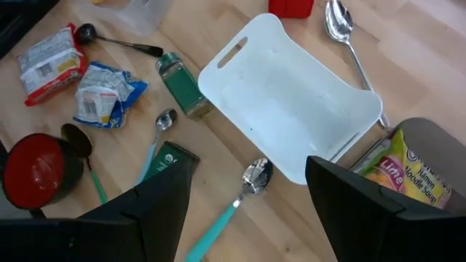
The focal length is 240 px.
Need depth of the white tray at (300, 113) from the camera. Answer in cm. Just the number. -> 35.3
How much space is there between your fingertips and the ramen noodle packet at (395, 169) (cm)? Just the number. -> 21.1
aligned with the white tray at (300, 113) within 4.4 cm? Answer yes or no. -> No.
